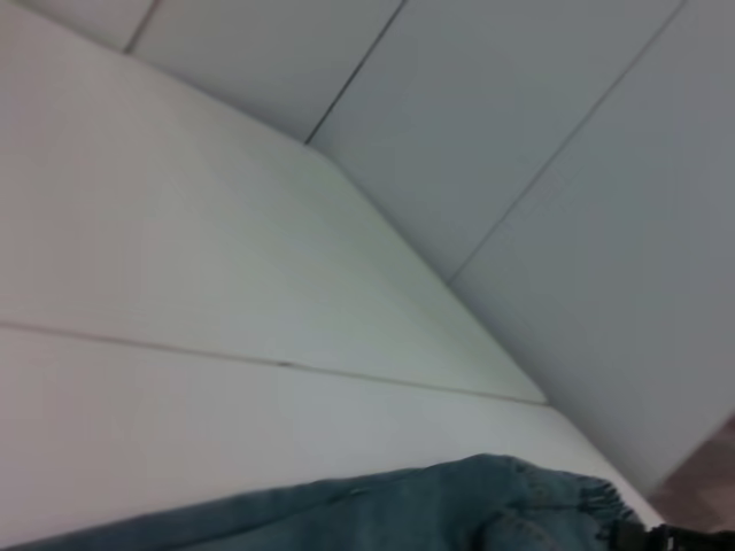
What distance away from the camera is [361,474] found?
1.464ft

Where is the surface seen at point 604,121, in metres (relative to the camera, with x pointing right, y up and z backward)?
(0.320, 0.208, -0.923)

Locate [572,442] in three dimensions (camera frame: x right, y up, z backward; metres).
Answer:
(0.230, -0.177, -0.764)

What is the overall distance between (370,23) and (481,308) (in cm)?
49.3

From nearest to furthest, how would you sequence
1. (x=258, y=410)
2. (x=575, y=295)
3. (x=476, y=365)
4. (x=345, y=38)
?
(x=258, y=410)
(x=476, y=365)
(x=575, y=295)
(x=345, y=38)

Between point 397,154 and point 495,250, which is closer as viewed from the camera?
point 495,250

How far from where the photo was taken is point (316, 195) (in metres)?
0.951

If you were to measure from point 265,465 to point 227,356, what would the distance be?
3.72 inches

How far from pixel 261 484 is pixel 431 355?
36.1 cm

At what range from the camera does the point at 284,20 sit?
1.020m

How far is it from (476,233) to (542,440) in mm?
372

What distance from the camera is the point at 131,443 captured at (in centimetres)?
34.1

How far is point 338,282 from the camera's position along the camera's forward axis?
71.6 centimetres

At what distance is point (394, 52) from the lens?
3.725 ft

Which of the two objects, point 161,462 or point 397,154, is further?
point 397,154

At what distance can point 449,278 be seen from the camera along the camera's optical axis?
1020 millimetres

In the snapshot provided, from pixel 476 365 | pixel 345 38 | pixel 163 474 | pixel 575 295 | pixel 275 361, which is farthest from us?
pixel 345 38

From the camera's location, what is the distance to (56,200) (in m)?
0.490

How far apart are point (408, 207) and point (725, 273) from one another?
45.3 cm

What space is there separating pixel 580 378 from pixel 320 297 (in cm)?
40.1

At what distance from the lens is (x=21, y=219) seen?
44.3 cm

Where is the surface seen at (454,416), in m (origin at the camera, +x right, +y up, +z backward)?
(0.083, -0.121, -0.619)

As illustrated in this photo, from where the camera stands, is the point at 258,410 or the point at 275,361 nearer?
the point at 258,410
